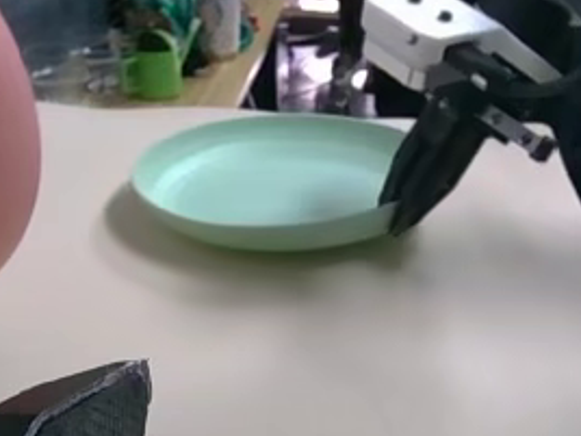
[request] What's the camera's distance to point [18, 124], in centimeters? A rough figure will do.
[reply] I'd say 34 centimeters.
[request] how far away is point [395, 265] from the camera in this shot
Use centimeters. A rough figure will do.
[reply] Maybe 47 centimeters.
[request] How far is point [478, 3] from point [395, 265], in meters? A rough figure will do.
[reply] It comes to 0.15 meters.
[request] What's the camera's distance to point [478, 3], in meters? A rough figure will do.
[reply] 0.45 meters.
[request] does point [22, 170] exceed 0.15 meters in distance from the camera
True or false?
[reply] true
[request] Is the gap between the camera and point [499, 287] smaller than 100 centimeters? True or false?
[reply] true
